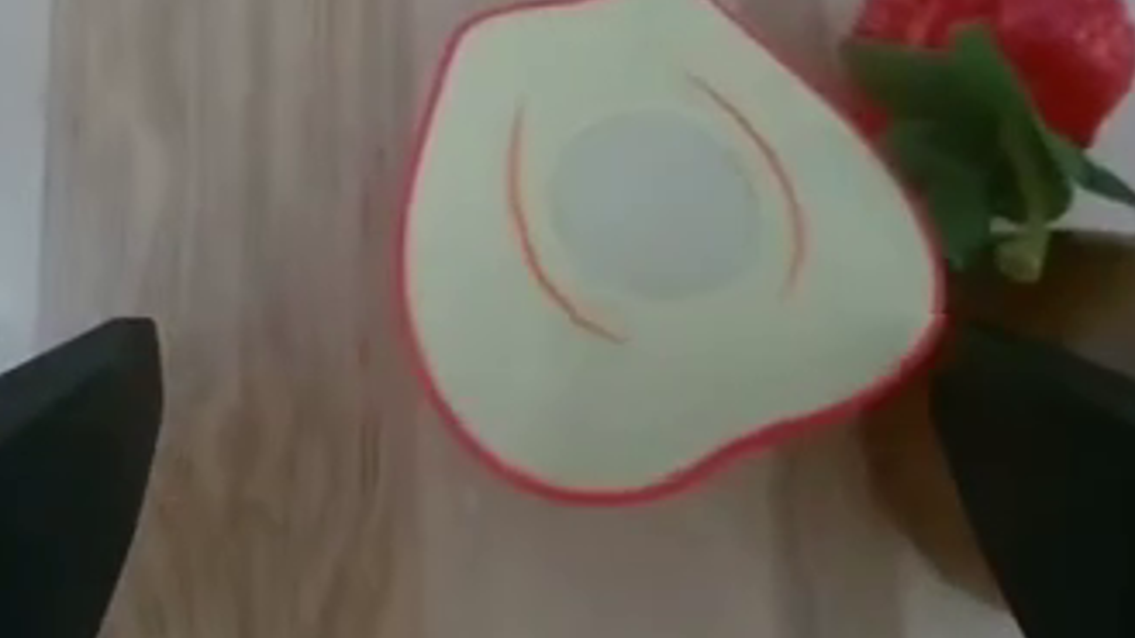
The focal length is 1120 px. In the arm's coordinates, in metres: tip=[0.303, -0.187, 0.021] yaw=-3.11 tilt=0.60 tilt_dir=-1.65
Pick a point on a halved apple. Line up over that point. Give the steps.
Halved apple: at (670, 250)
Spot straight below the gripper: (569, 367)
Error right in the picture ≈ 0.010 m
Error up in the picture ≈ 0.012 m
Picture right, in the arm's axes = (cos(yaw), sin(yaw)) = (cos(-3.11), sin(-3.11)) = (-1.000, -0.032)
Picture up, in the arm's axes = (-sin(yaw), cos(yaw)) = (0.032, -1.000)
Move = error right × picture right + error up × picture up = 0.010 × (-1.000, -0.032) + 0.012 × (0.032, -1.000) = (-0.010, -0.012) m
New position = tip + move = (0.303, -0.187) + (-0.010, -0.012) = (0.293, -0.199) m
Length of the move = √((-0.010)² + (-0.012)²) = 0.016 m
Lined up to begin with (within 0.02 m)? 0.016 < 0.02, so yes
